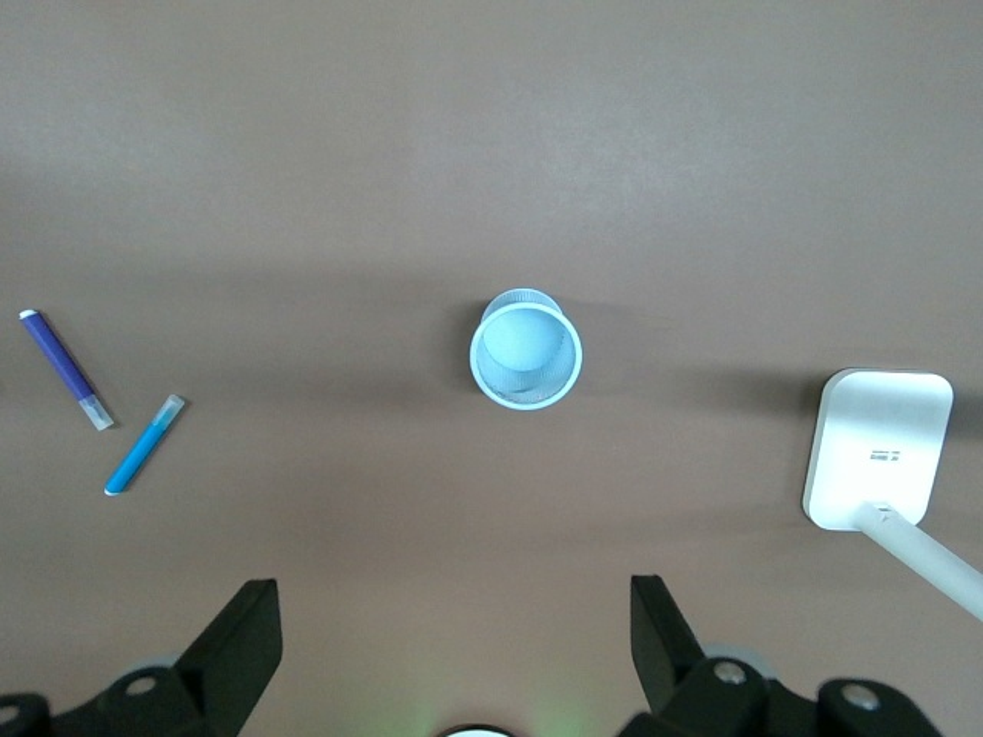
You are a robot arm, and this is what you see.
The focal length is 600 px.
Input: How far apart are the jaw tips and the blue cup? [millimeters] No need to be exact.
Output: 413
